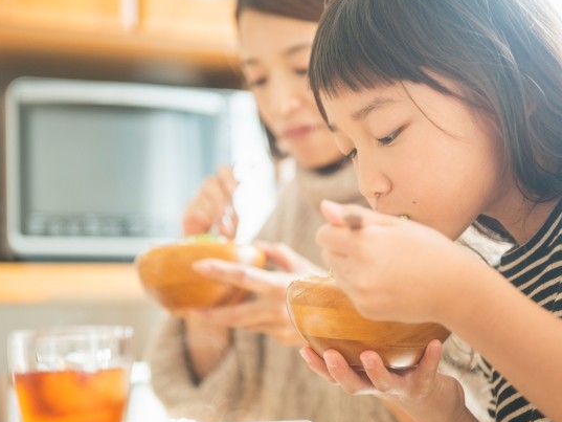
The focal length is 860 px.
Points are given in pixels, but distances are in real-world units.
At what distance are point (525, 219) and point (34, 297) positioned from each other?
1611 millimetres

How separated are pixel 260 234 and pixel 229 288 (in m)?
0.77

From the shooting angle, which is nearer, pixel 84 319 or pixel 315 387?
pixel 315 387

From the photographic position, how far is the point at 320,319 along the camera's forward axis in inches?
29.9

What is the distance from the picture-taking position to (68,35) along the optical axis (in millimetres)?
2378

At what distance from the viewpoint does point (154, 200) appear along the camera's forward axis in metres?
2.44

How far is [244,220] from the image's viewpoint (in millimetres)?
2585

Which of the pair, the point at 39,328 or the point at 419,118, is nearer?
the point at 419,118

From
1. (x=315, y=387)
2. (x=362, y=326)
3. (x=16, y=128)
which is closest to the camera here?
(x=362, y=326)

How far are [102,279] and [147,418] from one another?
395 mm

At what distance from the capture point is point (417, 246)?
2.09 ft

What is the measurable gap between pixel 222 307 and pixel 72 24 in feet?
4.23

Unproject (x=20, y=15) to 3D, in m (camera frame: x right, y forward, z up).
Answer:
(-0.70, 2.33, 0.52)

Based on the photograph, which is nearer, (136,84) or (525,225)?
(525,225)

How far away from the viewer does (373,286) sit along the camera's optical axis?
634 mm

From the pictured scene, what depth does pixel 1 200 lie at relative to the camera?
91.4 inches

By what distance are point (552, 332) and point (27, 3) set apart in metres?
2.02

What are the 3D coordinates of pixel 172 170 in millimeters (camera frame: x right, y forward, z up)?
(-309, 2461, 116)

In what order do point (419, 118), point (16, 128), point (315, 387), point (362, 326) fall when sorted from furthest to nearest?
point (16, 128) > point (315, 387) > point (419, 118) > point (362, 326)

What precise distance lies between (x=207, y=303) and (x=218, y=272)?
83 mm

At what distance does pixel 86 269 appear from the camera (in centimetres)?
236

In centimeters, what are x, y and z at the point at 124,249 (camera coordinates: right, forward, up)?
(-43, 239, -11)

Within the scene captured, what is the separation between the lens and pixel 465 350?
1.18m
